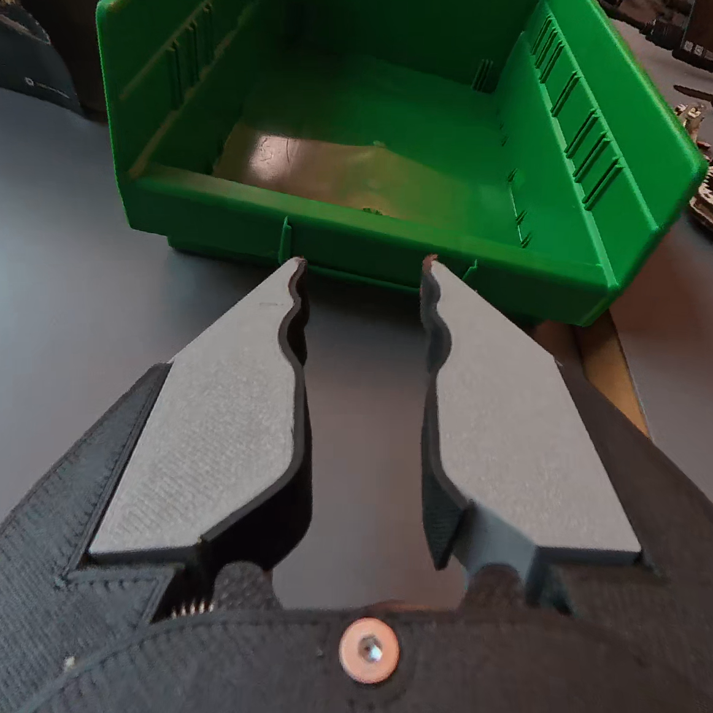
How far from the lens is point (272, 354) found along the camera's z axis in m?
0.10

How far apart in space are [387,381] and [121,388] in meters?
0.10

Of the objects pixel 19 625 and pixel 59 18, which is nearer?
pixel 19 625

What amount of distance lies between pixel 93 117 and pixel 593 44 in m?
0.29

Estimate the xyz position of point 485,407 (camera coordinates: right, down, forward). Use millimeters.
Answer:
(22, 8, 85)

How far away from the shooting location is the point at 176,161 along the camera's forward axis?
8.55 inches

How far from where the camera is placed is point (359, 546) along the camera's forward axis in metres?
0.17

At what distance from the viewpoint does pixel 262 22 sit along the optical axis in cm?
30.9

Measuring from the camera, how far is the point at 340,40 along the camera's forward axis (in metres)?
0.38

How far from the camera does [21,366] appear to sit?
0.605 feet

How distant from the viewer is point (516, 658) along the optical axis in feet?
0.17

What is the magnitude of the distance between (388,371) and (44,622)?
16.7cm

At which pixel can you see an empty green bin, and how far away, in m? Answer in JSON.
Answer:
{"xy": [601, 131], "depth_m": 0.234}

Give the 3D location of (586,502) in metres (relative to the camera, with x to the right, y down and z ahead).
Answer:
(0.032, 0.020, 0.071)

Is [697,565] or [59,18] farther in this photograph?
[59,18]

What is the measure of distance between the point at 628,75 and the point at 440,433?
9.15 inches

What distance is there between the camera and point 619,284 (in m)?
0.20
